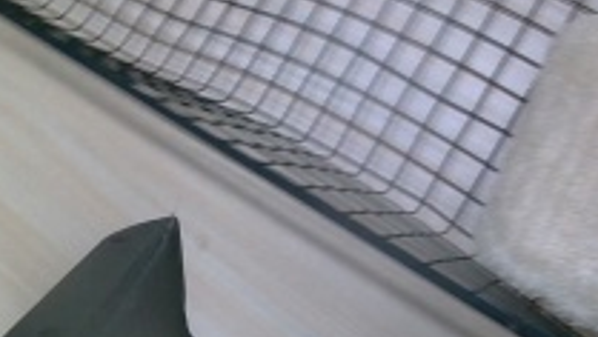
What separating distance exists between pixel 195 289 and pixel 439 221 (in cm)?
10.4

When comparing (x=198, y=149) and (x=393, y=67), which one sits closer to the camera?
(x=393, y=67)

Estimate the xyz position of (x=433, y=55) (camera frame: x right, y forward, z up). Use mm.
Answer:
(51, 234, 42)

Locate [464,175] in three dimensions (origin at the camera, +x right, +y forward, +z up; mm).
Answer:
(60, 220, -3)

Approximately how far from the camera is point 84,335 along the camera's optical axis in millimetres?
67

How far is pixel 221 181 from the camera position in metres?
0.26

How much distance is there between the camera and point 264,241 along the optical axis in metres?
0.25

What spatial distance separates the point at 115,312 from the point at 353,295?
163 millimetres

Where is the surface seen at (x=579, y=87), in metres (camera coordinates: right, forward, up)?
(0.072, 0.155, 0.021)

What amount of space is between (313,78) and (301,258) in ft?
0.24

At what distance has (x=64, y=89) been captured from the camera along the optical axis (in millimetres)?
304

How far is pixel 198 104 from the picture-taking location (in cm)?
27.1

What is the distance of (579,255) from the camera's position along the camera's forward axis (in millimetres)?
145

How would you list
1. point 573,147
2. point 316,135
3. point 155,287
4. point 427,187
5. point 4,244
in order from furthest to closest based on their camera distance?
point 4,244 → point 316,135 → point 427,187 → point 573,147 → point 155,287

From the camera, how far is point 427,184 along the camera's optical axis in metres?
0.23

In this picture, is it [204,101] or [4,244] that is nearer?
[204,101]

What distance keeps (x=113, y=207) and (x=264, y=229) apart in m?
0.08

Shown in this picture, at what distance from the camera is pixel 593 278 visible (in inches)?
5.65

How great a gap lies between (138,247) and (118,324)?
0.055 feet

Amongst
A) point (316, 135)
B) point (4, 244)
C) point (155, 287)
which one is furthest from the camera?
point (4, 244)

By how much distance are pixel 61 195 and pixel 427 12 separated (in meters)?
0.18

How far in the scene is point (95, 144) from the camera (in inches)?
11.43

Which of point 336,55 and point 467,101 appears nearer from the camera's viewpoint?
point 467,101
